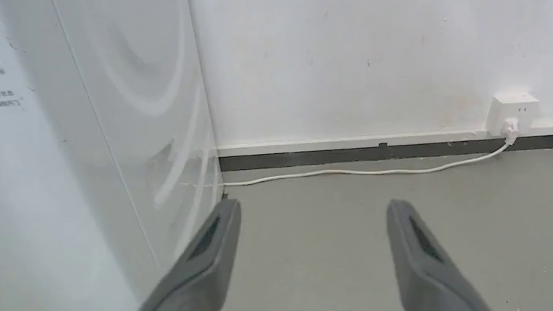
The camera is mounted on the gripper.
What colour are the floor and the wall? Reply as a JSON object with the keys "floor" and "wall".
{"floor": "grey", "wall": "white"}

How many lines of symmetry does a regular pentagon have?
A regular pentagon has five lines of symmetry.

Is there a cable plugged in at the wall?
Yes, there is.

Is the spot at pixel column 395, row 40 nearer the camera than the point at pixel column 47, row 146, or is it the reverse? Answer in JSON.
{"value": "point at pixel column 47, row 146"}

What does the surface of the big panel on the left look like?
It is glossy white, with pale curved reflections on it.

